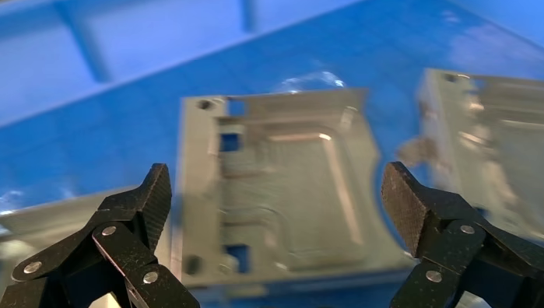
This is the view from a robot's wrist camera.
- the spot at x=51, y=258 z distance from camera: 9.2 centimetres.
- measured depth of the spot at x=319, y=20: 30.9 centimetres.
- camera-to-spot at x=25, y=285 distance: 8.2 centimetres.
- the spot at x=29, y=116 camera range: 23.3 centimetres.
- est. distance the spot at x=114, y=239 to the spot at x=29, y=116: 19.4 centimetres.
- camera depth of the spot at x=225, y=88: 25.8 centimetres.
- Euclidean the spot at x=225, y=88–the spot at x=25, y=285: 19.7 centimetres.
